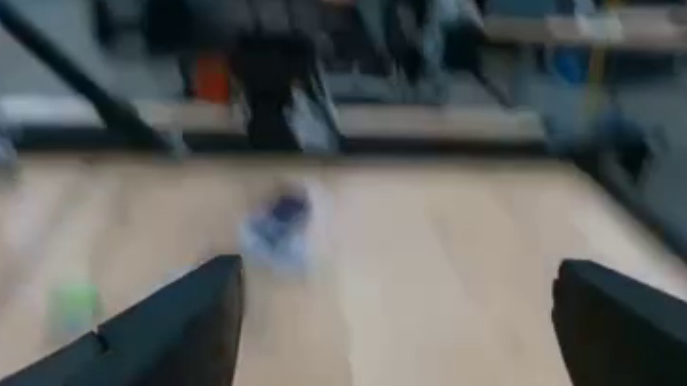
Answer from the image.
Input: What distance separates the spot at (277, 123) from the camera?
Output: Approximately 0.69 metres.
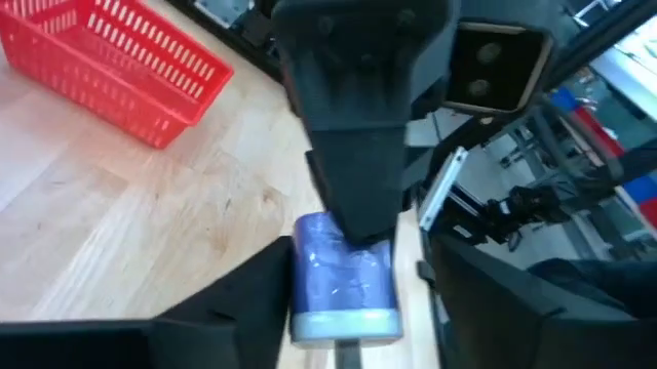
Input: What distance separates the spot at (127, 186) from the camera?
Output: Approximately 0.26 metres.
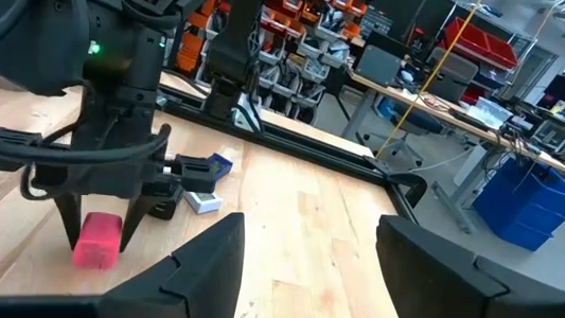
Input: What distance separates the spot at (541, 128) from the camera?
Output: Approximately 5.08 metres.
